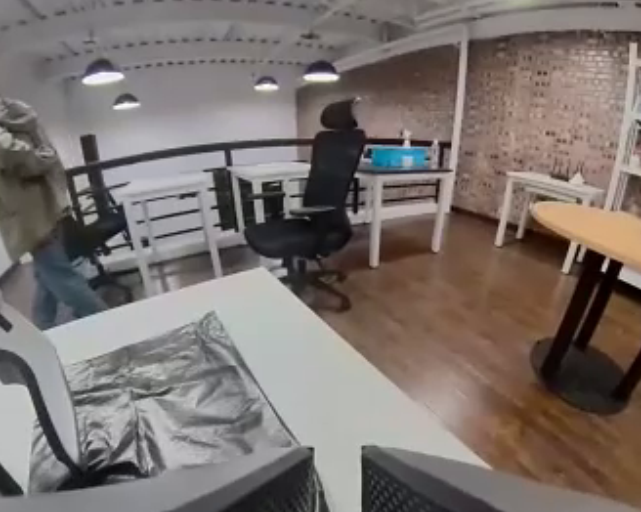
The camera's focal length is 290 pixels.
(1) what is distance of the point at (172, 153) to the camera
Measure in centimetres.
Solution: roughly 239.3cm
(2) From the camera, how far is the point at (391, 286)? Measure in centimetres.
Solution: roughly 206.9cm
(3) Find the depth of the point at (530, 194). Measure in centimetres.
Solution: roughly 283.9cm
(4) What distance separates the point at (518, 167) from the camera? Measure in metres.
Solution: roughly 3.054m
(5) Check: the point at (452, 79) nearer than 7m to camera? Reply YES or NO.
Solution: YES
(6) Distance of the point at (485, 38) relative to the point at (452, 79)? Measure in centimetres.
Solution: roughly 71.1cm
